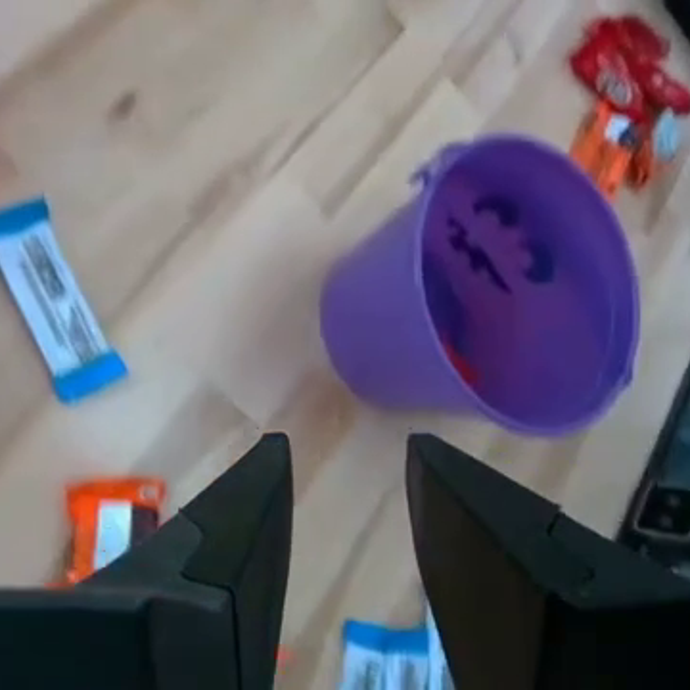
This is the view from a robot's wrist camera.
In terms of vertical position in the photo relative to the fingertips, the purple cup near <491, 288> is further up.
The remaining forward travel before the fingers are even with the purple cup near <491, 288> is 0.288m.
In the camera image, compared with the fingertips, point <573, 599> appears lower.
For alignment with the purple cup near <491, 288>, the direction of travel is right.
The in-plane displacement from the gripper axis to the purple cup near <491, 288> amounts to 0.114m to the right and 0.042m down.
